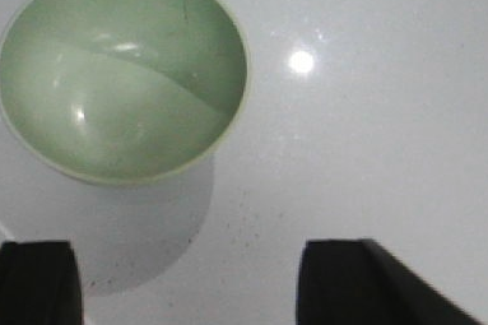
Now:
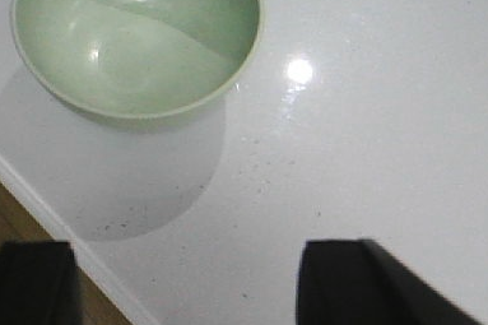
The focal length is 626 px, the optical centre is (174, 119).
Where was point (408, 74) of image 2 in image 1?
[399, 120]
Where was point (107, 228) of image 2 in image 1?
[93, 286]
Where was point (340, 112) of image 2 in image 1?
[330, 161]
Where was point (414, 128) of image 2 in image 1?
[404, 177]
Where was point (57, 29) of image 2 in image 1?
[43, 82]
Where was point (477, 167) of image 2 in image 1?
[467, 219]
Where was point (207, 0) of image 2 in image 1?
[194, 49]
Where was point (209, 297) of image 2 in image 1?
out of view
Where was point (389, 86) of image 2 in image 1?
[379, 132]
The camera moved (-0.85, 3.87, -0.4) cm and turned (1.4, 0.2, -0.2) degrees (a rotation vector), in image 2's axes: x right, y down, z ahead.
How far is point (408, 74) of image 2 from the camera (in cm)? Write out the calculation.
Match in image 1: (399, 120)
Lens distortion: small
Corrected for the turn = (399, 120) rotated by (-1.4, -0.2, 0.2) degrees = (397, 136)
Parallax in y = 136 − 74 = 62 px
Pixels from centre = 136 − 119 = 17 px
Depth = (focal length × move down − pixels from centre × move ahead) ÷ parallax = (626 × 3.87 − 17 × (-0.4)) ÷ 62 = (2422.62 − (-6.8)) ÷ 62 = 2429.42 ÷ 62 = 39.2 cm
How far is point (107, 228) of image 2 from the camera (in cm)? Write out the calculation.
Match in image 1: (93, 286)
Lens distortion: small
Corrected for the turn = (93, 286) rotated by (-1.4, -0.2, 0.2) degrees = (90, 302)
Parallax in y = 302 − 228 = 74 px
Pixels from centre = 302 − 119 = 183 px
Depth = (focal length × move down − pixels from centre × move ahead) ÷ parallax = (626 × 3.87 − 183 × (-0.4)) ÷ 74 = (2422.62 − (-73.2)) ÷ 74 = 2495.82 ÷ 74 = 33.7 cm
